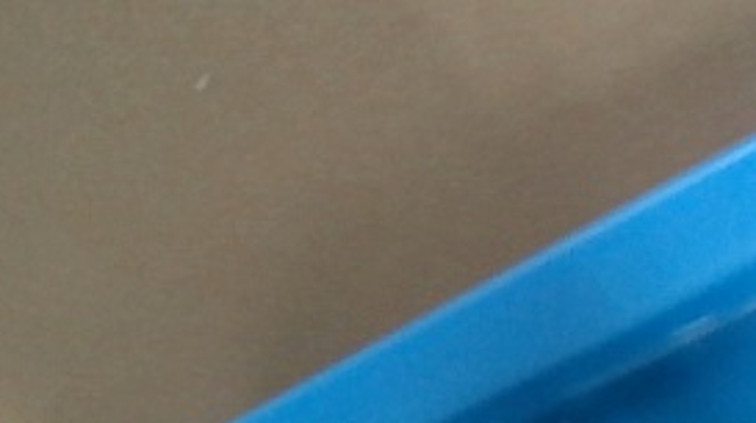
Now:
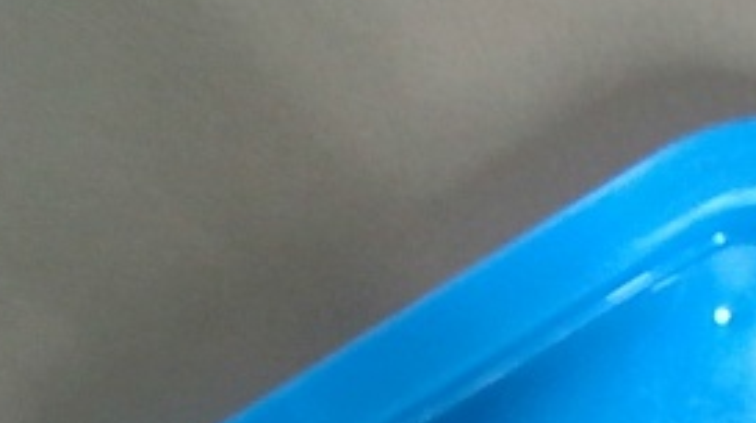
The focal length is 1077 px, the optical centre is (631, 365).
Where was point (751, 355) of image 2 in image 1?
out of view
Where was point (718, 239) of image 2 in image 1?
out of view
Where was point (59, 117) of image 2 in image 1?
out of view
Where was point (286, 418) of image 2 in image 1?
out of view
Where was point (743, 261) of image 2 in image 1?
out of view
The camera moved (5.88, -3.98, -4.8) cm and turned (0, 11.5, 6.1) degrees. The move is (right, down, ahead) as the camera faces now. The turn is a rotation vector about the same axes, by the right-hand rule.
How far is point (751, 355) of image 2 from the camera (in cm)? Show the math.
In image 1: out of view, so can't triangulate
Estimated depth ≈ 20.7 cm
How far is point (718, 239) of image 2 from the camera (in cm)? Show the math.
In image 1: out of view, so can't triangulate
Estimated depth ≈ 19.3 cm
